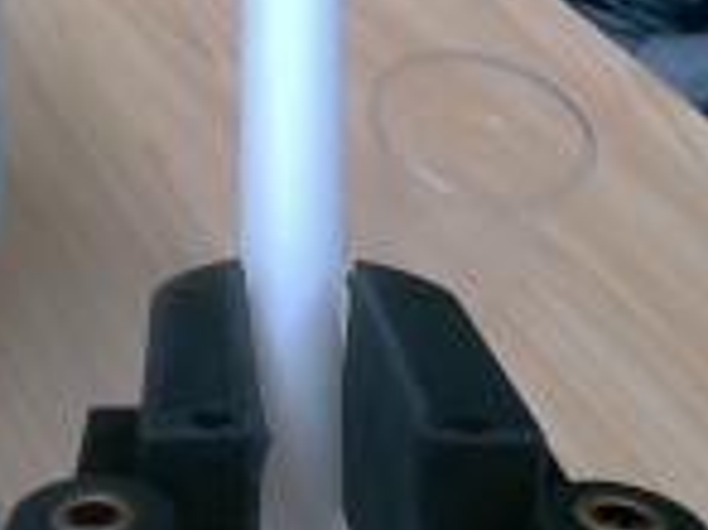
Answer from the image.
- camera distance the surface at (676,55) minus the surface at (474,142): 127.5 cm
- the surface at (65,233) camera depth: 38.9 cm
- the surface at (146,93) distance to camera: 45.2 cm
- the surface at (700,498) depth: 37.3 cm
- dist the surface at (676,55) to the surface at (65,233): 139.9 cm
- depth to the surface at (676,45): 165.2 cm
- camera range to the surface at (276,344): 9.7 cm
